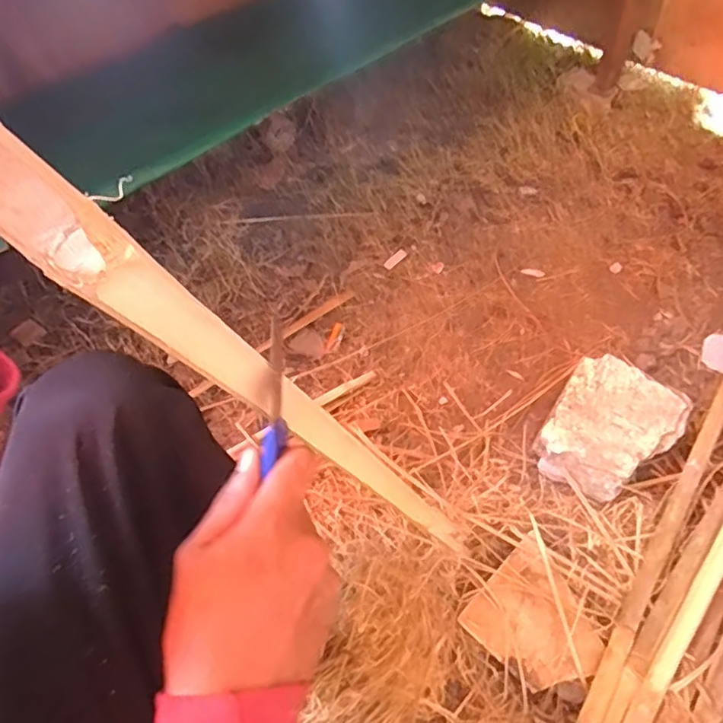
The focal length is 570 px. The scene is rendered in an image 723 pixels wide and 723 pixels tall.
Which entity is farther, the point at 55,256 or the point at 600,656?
the point at 600,656

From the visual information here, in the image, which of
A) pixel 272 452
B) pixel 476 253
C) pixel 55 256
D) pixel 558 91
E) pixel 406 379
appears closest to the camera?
pixel 55 256

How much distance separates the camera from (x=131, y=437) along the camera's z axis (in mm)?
350

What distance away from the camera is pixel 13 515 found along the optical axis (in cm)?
33.7

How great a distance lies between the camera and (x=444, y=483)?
32.61 inches

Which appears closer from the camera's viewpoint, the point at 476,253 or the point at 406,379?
the point at 406,379

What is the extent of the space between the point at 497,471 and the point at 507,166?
0.749 m

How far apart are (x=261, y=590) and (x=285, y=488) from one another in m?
0.047

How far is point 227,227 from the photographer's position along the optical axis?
1164mm

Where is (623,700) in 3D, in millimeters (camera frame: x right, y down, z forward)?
(290, 376, 636)

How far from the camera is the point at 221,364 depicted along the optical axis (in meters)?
0.268

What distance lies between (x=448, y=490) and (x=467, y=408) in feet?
0.549

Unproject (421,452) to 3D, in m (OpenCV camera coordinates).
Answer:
(0.093, 0.141, 0.890)

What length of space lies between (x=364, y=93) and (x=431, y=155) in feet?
0.978

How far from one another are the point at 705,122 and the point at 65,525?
5.281ft

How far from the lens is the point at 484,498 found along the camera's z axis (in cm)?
81.4

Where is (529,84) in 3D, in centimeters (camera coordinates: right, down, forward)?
(41.5, -68.4, 141.9)

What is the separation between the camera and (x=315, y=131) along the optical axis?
1380 mm

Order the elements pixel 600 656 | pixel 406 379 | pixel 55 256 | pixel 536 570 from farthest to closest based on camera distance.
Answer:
pixel 406 379
pixel 536 570
pixel 600 656
pixel 55 256

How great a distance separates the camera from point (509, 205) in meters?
1.215

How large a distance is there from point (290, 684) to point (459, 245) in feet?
3.318

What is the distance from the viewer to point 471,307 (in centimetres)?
105.9

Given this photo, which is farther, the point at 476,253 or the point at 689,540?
the point at 476,253
